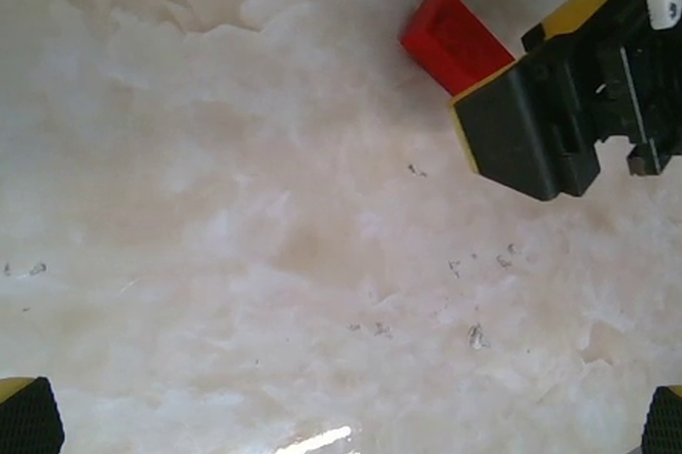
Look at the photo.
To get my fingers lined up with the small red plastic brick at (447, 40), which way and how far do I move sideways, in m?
0.048 metres right
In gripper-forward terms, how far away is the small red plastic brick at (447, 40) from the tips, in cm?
23.9 centimetres
